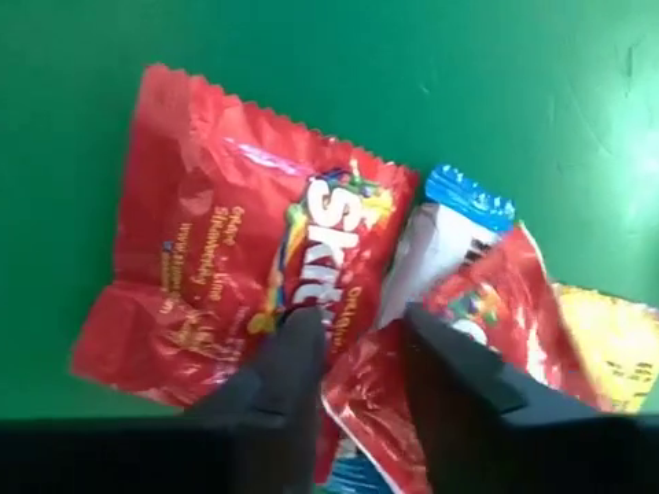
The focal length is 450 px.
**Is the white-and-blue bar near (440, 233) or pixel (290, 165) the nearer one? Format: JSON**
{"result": "pixel (290, 165)"}

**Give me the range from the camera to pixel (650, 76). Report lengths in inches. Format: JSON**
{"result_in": 5.7}

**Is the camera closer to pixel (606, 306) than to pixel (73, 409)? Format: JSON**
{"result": false}

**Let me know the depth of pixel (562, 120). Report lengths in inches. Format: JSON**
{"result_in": 5.3}

